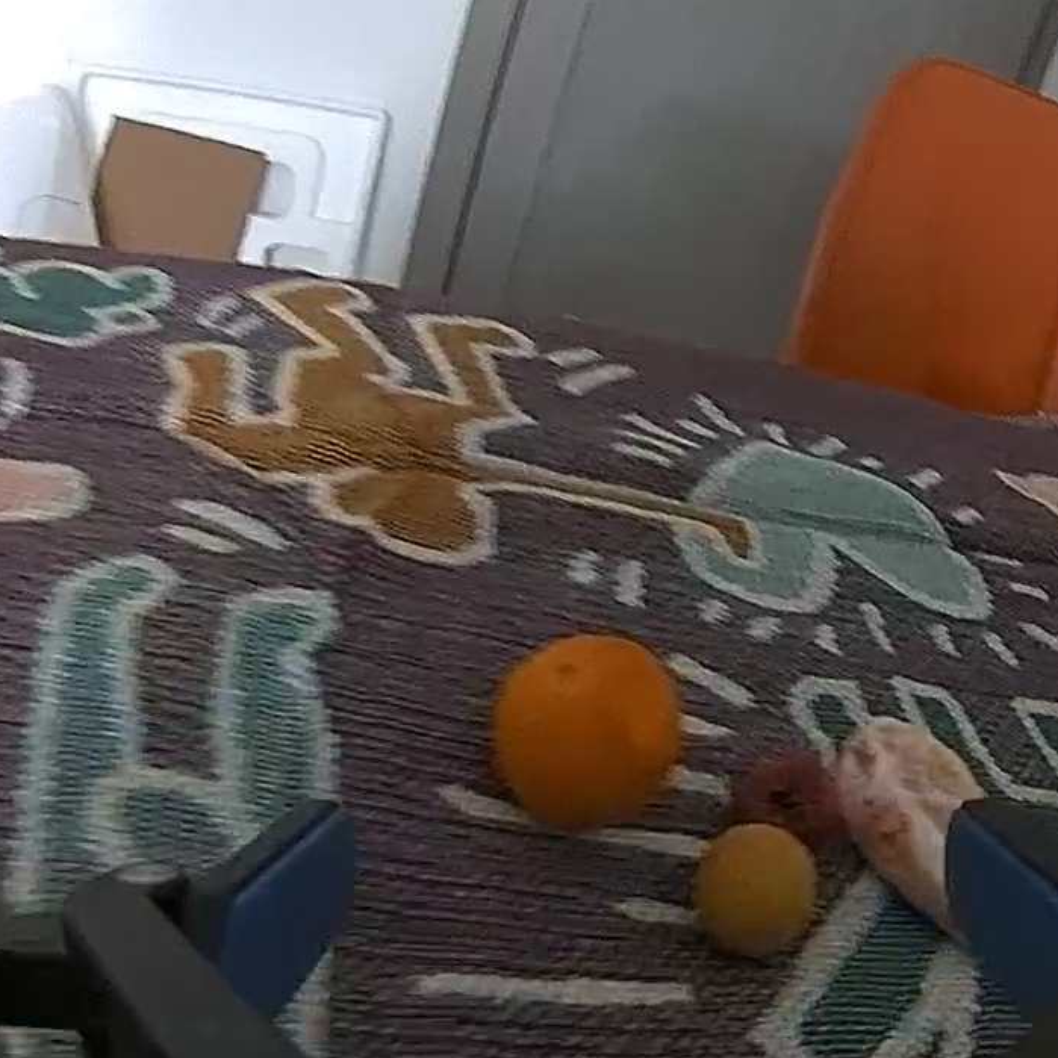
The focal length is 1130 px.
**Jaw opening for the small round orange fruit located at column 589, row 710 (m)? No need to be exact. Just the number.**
0.04

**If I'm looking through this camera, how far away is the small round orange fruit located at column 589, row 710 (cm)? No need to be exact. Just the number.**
23

